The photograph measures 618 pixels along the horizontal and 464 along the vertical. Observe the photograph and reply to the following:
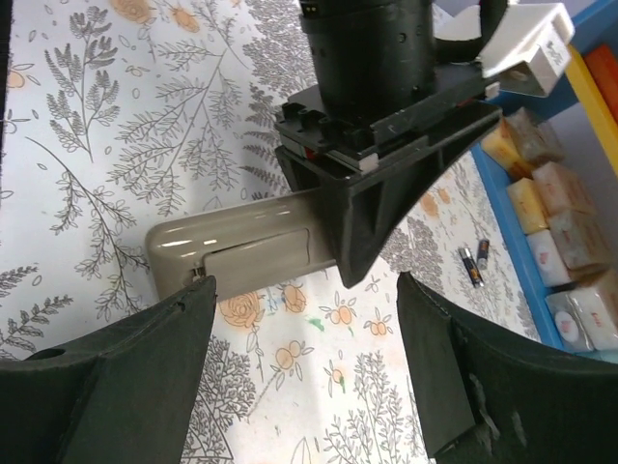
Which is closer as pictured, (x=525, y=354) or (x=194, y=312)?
(x=525, y=354)

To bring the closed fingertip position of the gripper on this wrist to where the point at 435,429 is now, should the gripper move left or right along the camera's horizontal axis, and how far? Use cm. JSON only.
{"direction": "right", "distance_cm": 3.7}

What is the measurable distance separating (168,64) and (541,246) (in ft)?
1.508

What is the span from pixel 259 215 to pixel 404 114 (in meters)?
0.080

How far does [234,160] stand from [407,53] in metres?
0.140

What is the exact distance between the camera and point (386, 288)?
0.307 metres

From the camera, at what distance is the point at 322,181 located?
0.175 metres

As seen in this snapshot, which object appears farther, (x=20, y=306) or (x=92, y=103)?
(x=92, y=103)

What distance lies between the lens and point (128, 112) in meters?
0.225

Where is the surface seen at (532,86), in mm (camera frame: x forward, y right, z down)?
(204, 121, -81)

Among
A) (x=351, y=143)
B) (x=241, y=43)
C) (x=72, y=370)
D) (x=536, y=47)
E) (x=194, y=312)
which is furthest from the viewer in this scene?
(x=241, y=43)

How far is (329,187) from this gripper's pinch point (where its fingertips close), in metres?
0.048

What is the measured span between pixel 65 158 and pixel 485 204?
45.2 centimetres

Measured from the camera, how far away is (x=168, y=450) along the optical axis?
101 mm

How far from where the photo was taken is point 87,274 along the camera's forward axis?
18.0 centimetres

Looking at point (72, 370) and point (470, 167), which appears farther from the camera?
point (470, 167)

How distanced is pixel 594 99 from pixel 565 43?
0.298m

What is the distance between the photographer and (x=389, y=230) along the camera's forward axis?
212mm

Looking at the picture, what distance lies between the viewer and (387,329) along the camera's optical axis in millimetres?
290

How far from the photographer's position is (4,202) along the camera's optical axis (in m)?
0.170

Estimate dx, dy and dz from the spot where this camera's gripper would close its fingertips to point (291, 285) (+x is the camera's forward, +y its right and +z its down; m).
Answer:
(0.101, -0.011, 0.013)

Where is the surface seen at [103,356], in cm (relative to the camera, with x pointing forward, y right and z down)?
(7.3, -4.0, 2.3)

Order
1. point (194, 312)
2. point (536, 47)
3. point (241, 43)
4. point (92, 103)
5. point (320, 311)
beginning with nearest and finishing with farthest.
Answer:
point (194, 312)
point (536, 47)
point (92, 103)
point (320, 311)
point (241, 43)

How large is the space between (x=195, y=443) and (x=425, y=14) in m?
0.218

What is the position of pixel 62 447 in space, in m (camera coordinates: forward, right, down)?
(0.062, -0.041, 0.035)

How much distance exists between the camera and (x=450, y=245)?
1.286 feet

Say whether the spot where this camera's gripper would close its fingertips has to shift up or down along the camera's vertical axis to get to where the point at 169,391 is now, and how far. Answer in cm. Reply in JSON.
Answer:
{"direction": "down", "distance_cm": 2.3}
